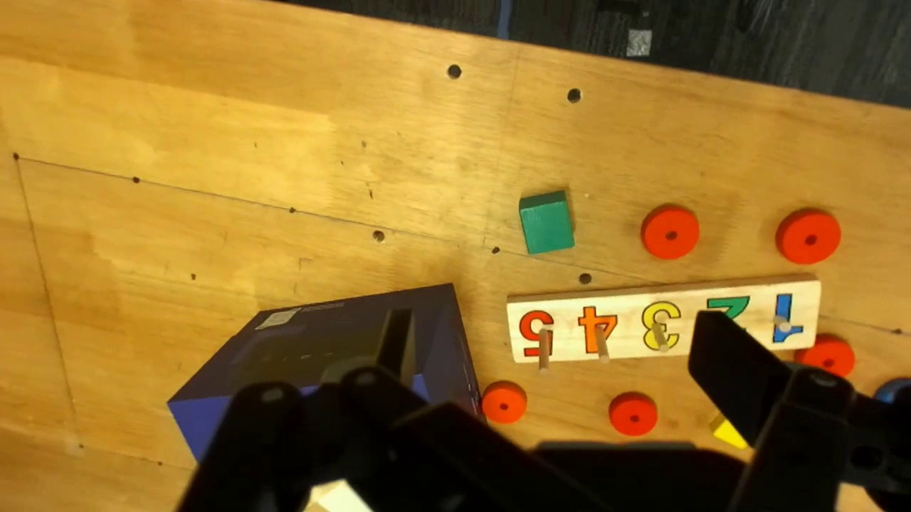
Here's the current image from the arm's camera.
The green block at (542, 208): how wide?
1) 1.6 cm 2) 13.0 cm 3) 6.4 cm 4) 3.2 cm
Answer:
4
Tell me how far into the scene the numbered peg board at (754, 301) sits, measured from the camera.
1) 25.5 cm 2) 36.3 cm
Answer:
2
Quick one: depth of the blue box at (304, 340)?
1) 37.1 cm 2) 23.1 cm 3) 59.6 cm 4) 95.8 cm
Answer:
1
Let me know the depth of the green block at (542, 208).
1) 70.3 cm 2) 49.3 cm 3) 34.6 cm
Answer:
3
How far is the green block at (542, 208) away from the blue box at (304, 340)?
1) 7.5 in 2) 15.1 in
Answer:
1
